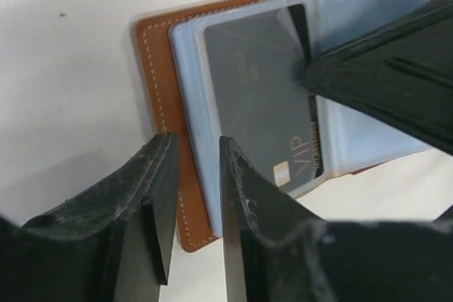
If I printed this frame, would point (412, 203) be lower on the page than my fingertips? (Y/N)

Y

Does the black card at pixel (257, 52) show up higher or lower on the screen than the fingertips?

higher

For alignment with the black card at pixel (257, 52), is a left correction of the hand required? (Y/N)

N

